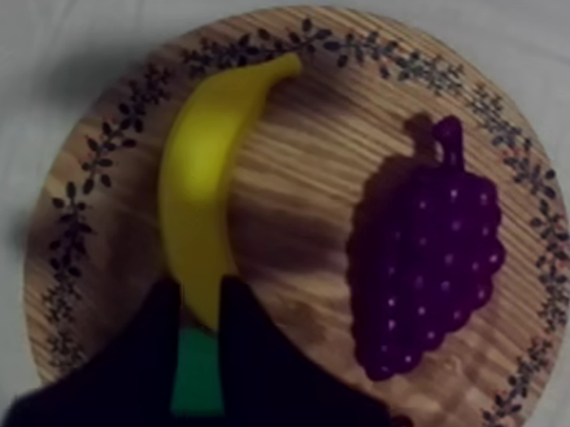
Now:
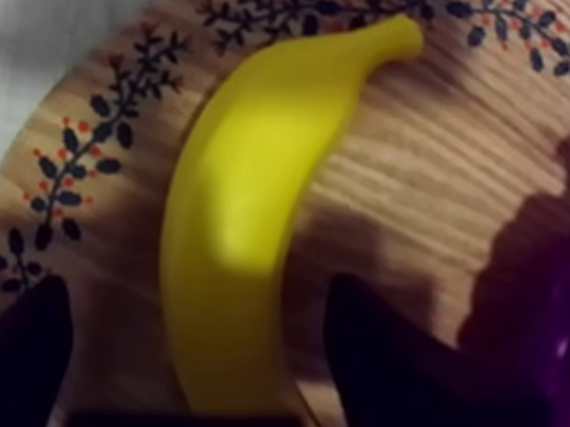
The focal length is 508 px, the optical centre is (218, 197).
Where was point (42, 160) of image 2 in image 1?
[89, 140]
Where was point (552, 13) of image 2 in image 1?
[395, 42]
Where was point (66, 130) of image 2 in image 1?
[104, 123]
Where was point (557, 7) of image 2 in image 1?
[399, 38]
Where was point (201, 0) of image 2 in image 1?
[181, 49]
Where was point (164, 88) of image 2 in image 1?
[160, 98]
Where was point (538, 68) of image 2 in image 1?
[386, 76]
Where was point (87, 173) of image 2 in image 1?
[116, 147]
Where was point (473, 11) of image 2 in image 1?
[340, 46]
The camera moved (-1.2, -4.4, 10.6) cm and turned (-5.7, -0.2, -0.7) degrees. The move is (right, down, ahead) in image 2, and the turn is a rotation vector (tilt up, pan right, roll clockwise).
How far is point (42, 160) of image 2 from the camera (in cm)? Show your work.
In image 1: (89, 140)
Lens distortion: too large to triangulate
Estimated depth: about 14.7 cm
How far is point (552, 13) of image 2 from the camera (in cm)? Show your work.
In image 1: (395, 42)
Lens distortion: too large to triangulate
Estimated depth: about 12.6 cm
